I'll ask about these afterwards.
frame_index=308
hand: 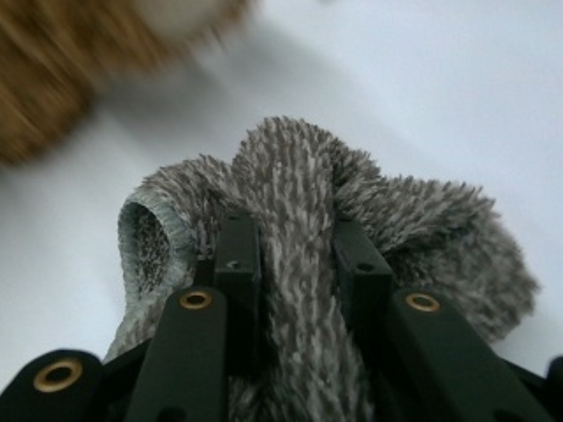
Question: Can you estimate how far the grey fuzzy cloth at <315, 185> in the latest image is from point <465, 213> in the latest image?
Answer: 1.5 inches

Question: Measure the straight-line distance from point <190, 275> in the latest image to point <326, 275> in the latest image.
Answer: 1.4 inches

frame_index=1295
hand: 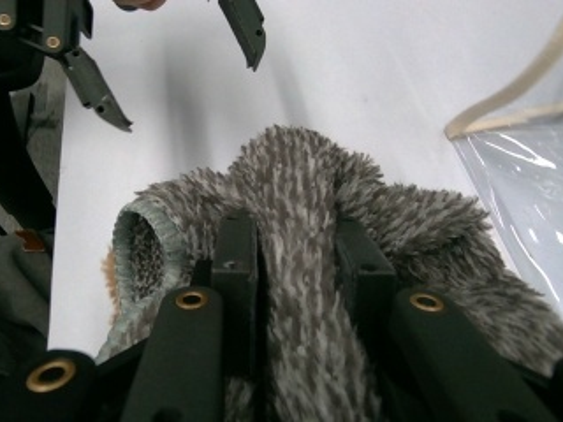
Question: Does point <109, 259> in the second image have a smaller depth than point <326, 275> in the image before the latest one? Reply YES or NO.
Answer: NO

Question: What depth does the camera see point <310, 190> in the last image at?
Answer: 3.8 inches

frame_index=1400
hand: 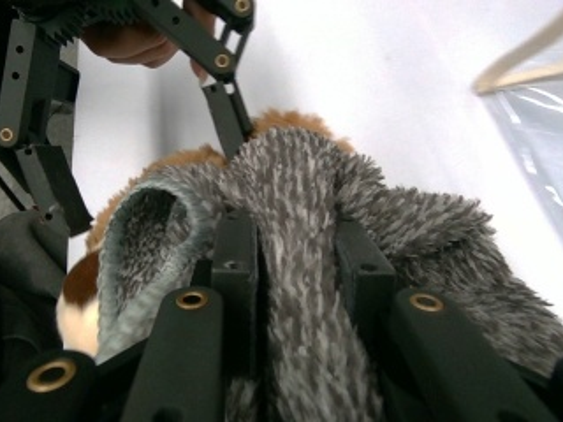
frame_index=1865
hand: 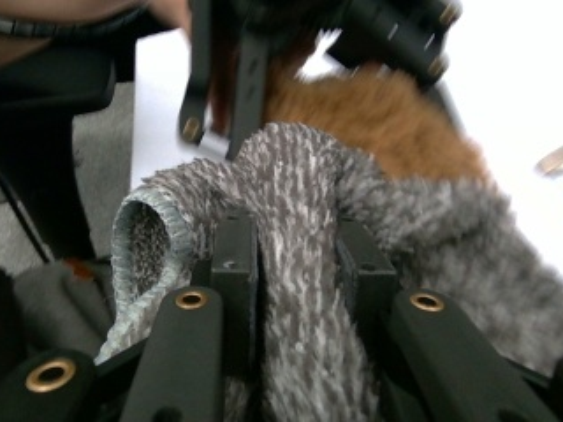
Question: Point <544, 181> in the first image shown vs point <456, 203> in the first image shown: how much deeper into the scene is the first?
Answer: 2.9 inches

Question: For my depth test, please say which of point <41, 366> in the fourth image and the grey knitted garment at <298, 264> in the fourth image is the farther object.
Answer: The grey knitted garment at <298, 264> in the fourth image

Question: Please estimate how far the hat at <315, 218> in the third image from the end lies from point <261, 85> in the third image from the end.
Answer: 10.5 inches

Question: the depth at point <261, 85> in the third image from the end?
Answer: 13.0 inches

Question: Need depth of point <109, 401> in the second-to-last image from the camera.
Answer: 2.3 inches

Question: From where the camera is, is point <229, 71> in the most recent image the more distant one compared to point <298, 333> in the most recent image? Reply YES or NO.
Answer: YES

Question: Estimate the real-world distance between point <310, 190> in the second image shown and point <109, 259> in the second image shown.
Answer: 8.2 inches

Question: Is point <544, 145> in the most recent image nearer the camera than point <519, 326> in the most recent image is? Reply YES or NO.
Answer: NO

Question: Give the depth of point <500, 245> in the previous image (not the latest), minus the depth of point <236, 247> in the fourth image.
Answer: 5.8 inches

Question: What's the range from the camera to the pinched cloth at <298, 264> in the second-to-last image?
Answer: 3.2 inches

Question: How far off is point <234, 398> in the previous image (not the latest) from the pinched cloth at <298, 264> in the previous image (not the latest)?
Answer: 1.1 inches

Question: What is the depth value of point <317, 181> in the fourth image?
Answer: 4.0 inches

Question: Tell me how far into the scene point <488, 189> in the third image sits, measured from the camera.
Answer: 9.7 inches

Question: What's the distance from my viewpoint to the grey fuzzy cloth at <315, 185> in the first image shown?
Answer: 3.8 inches

